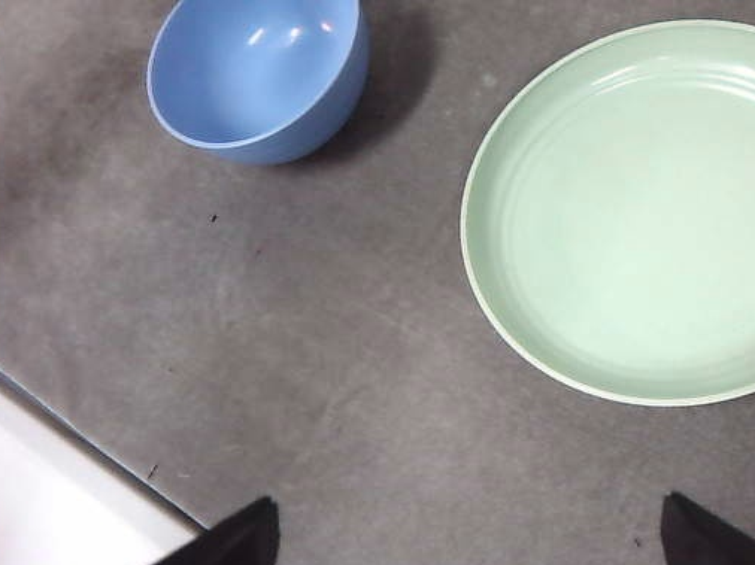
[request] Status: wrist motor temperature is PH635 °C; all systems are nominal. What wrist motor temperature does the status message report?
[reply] The status message reports a wrist motor temperature of PH635 °C.
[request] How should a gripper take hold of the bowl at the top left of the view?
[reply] Gently, by its rim.
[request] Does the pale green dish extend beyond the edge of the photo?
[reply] Yes, the dish is cut off by the right edge of the photo.
[request] how about the bowl seen at (258, 75), up or down from the tool axis in the gripper cam? Reply in plain English.
[reply] Up.
[request] Measured only along the gripper's pointing direction, how far away from the fingertips is the bowl seen at (258, 75)? Reply in plain English.
[reply] Roughly 369 millimetres.
[request] How much left-right adjustment before the fingers are lined up with the bowl seen at (258, 75)? Reply in plain English.
[reply] 136 millimetres to the left, more or less.
[request] Quick one: gripper-relative move to the plate seen at (682, 209), all three components? Reply in plain English.
[reply] Move 107 millimetres to the right, 18 millimetres up and 241 millimetres forward.
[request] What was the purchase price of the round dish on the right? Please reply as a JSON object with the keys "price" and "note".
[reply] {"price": null, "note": "The price cannot be determined from the photo."}
